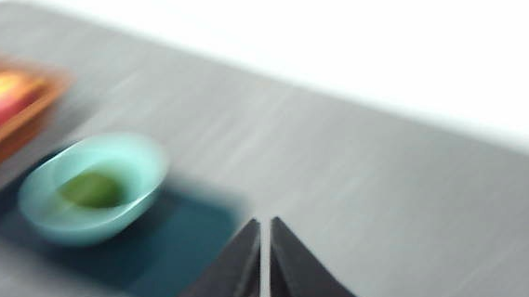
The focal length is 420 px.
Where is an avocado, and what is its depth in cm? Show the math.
Position in the image: (93, 189)
Edges: (90, 171), (90, 208)
Size in pixels = 208 - 171 = 37 px
True size ~ 4.1 cm
Depth = focal length * true size / size in pixels = 420 * 4.1 / 37 = 46.5 cm
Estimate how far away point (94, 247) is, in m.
0.44
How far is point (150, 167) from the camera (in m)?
0.47
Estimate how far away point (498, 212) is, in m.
0.56
